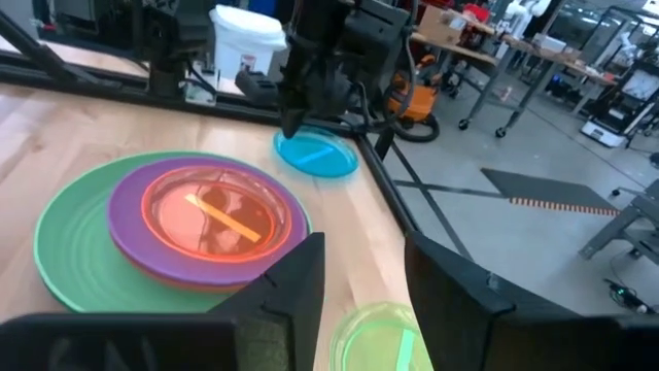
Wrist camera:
horizontal and vertical fingertip correction for the lime plate at pixel (93, 279)	Left: 216 mm / down: 118 mm.
jaw tips to the lime plate at pixel (93, 279) forward along the gripper's pointing direction	143 mm.
